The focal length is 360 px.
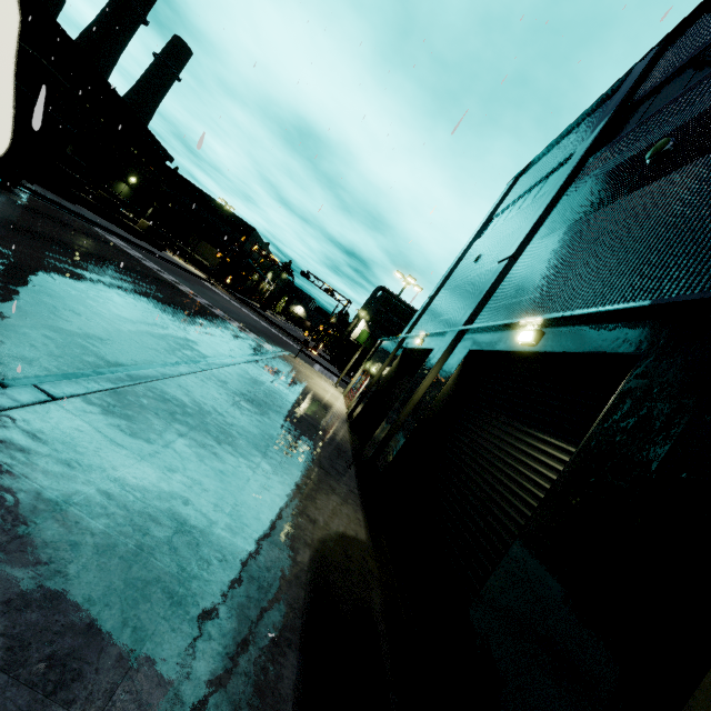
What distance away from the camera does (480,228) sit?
1792 cm

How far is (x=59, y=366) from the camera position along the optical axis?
564cm

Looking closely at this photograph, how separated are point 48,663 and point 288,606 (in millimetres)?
2139

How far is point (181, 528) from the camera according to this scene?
3.77 m

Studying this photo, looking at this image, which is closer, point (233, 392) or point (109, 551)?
point (109, 551)

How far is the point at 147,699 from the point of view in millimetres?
2252

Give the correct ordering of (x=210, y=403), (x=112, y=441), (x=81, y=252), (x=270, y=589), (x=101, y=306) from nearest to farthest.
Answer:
(x=270, y=589), (x=112, y=441), (x=210, y=403), (x=101, y=306), (x=81, y=252)

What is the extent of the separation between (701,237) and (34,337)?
382 inches

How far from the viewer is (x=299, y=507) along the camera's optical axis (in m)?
5.89

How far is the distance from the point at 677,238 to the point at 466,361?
15.6 ft

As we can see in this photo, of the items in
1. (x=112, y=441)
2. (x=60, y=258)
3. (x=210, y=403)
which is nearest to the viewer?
(x=112, y=441)

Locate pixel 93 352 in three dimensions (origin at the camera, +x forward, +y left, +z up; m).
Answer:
(6.84, 5.03, 0.05)

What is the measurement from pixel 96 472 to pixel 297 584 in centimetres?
252

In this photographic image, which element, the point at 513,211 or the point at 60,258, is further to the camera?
the point at 513,211

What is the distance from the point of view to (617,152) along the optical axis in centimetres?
835

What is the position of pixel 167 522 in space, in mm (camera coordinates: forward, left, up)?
(3709, 1965, -1744)

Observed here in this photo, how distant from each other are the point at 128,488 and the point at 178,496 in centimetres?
58

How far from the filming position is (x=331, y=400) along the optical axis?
19.5 metres

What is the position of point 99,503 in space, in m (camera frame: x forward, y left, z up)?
(3.38, 2.43, -1.41)

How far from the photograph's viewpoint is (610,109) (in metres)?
10.4

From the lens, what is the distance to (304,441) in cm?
942

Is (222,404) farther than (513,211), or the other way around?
(513,211)

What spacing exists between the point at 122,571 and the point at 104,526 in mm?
504
